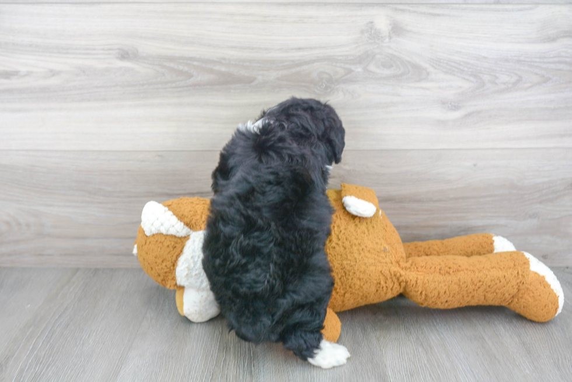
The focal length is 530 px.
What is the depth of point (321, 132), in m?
0.698
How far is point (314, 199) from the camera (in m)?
0.659
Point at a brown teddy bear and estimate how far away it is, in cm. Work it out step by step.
Position in the image: (358, 262)
Opposite edges: (136, 245), (557, 280)
Span in the image = √((557 - 136)² + (280 - 245)²) = 422 px
True span ≈ 60.2 cm
Depth = focal length × true span / span in the image = 530 × 60.2 / 422 = 75.6 cm
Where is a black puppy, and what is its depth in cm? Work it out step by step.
Position in the image: (277, 228)
Opposite edges: (272, 340), (282, 102)
Span in the image = √((282 - 272)² + (340 - 102)²) = 238 px
True span ≈ 29.4 cm
Depth = focal length × true span / span in the image = 530 × 29.4 / 238 = 65.5 cm
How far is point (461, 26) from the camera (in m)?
0.833
